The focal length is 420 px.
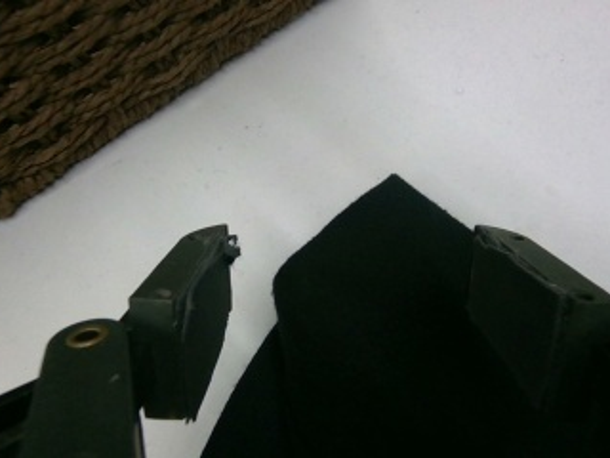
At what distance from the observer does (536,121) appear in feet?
0.511

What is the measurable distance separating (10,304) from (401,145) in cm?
14.8

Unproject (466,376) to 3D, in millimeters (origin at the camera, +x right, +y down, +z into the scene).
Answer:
(39, 35, 98)

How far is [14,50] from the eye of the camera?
122mm

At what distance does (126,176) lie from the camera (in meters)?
0.160

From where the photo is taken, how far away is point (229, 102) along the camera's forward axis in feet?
0.560

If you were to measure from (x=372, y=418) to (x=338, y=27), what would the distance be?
16.0cm

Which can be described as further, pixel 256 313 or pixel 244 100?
pixel 244 100

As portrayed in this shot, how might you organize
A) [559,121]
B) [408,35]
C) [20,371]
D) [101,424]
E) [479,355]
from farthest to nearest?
[408,35], [559,121], [20,371], [479,355], [101,424]

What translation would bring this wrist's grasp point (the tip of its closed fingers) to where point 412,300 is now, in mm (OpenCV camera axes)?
(18, 13, 1)

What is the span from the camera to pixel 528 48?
17.1 cm

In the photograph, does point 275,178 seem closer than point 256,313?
No

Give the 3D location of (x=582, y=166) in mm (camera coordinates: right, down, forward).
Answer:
(100, -22, 146)

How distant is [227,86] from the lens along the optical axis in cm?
17.4

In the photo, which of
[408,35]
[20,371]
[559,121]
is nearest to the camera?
[20,371]

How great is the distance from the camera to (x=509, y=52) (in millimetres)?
171

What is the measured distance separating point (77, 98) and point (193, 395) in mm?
118

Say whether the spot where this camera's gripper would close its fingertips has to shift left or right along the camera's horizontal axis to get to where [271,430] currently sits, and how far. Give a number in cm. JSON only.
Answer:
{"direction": "left", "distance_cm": 1.9}

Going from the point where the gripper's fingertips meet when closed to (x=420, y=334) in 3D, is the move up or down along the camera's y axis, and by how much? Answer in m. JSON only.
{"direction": "down", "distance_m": 0.021}

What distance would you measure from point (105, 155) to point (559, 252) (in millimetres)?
169

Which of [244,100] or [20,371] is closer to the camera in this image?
[20,371]

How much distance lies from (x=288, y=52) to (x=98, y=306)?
126 mm

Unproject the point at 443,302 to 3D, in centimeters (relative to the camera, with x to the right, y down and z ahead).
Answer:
(3.7, 2.0, 11.1)

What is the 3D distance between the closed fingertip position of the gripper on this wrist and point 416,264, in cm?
2.3

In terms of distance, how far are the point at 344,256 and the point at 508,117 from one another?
0.090 meters

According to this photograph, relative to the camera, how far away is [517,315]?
3.10 inches

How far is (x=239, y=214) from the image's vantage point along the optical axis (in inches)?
5.88
